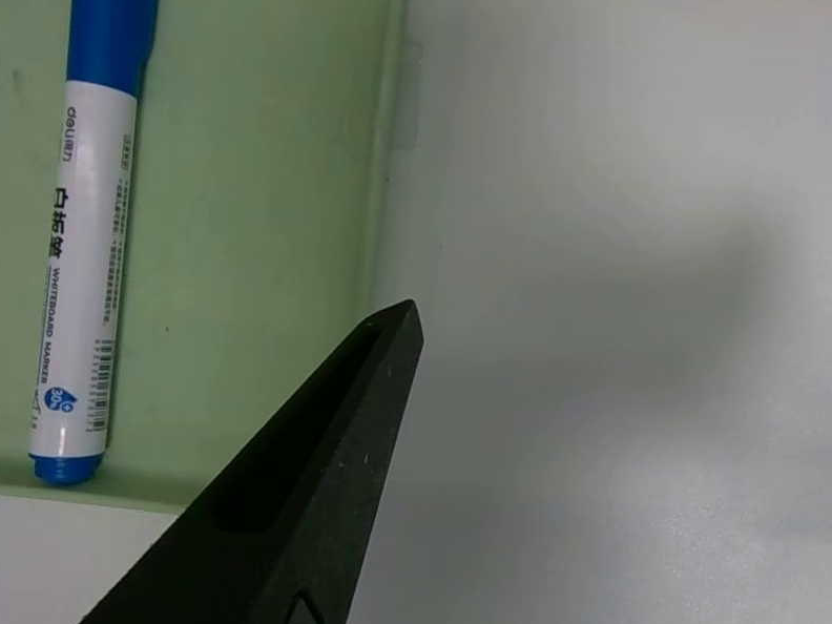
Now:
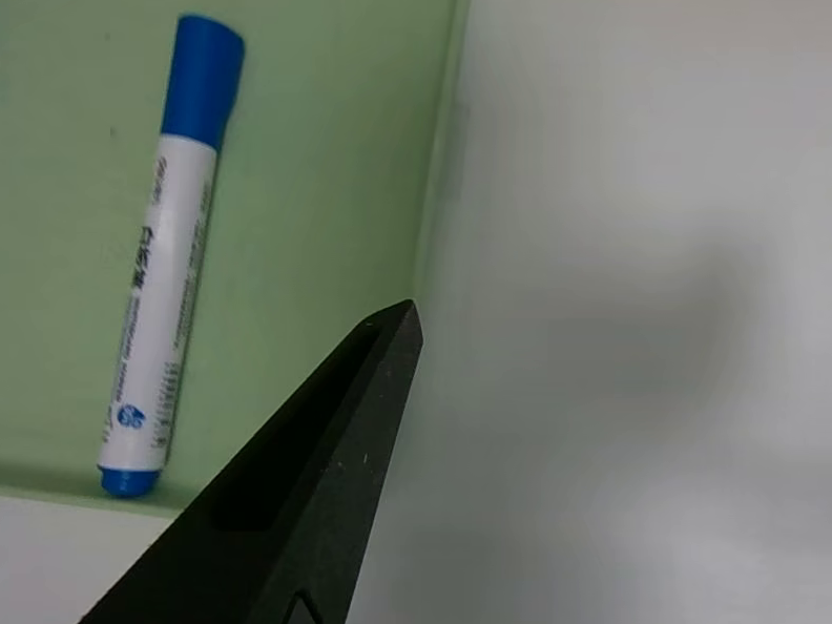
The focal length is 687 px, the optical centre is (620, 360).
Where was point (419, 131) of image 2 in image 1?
[367, 72]
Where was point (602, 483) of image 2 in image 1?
[581, 458]
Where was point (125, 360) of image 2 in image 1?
[48, 339]
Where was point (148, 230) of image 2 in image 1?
[63, 192]
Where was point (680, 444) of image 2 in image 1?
[664, 415]
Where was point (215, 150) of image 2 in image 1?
[135, 98]
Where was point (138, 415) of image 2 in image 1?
[68, 398]
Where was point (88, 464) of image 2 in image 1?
[17, 452]
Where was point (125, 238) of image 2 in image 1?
[36, 200]
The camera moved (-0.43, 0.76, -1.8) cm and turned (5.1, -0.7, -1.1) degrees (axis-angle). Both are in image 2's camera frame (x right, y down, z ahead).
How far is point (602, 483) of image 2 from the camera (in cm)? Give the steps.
Match in image 1: (581, 458)
Lens distortion: small
With the camera's turn undone = (581, 458) rotated by (-5.1, 0.7, 1.1) degrees = (586, 521)
Shift in y = 521 - 483 = 38 px
Pixels from centre = 521 - 360 = 161 px
Depth = (focal length * move down - pixels from centre * move ahead) / shift = (687 * 0.76 - 161 * (-1.8)) / 38 = (522.12 - (-289.8)) / 38 = 811.92 / 38 = 21.4 cm
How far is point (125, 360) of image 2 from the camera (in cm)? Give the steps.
Match in image 1: (48, 339)
Lens distortion: small
With the camera's turn undone = (48, 339) rotated by (-5.1, 0.7, 1.1) degrees = (62, 389)
Shift in x = 62 - 125 = -63 px
Pixels from centre = 62 - 620 = -558 px
Depth = (focal length * move right - pixels from centre * move ahead) / shift = (687 * (-0.43) - (-558) * (-1.8)) / (-63) = (-295.41 - 1004.4) / (-63) = -1299.81 / (-63) = 20.6 cm
